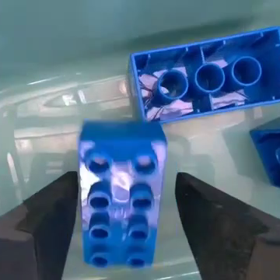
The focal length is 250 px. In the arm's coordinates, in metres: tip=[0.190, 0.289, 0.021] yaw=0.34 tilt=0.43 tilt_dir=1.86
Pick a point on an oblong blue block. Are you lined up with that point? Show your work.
Oblong blue block: at (120, 226)
Where the gripper would land: (126, 186)
Offset right in the image ≈ -0.004 m
Offset up in the image ≈ -0.014 m
Image right, in the arm's axes = (cos(yaw), sin(yaw)) = (cos(0.34), sin(0.34)) = (0.943, 0.333)
Image up, in the arm's axes = (-sin(yaw), cos(yaw)) = (-0.333, 0.943)
Move = offset right × image right + offset up × image up = -0.004 × (0.943, 0.333) + (-0.014) × (-0.333, 0.943) = (0.001, -0.015) m
Target = tip + move = (0.190, 0.289) + (0.001, -0.015) = (0.191, 0.274) m
Distance to move = √(0.001² + (-0.015)²) = 0.015 m
Lined up (within 0.02 m)? 0.015 < 0.02, so yes
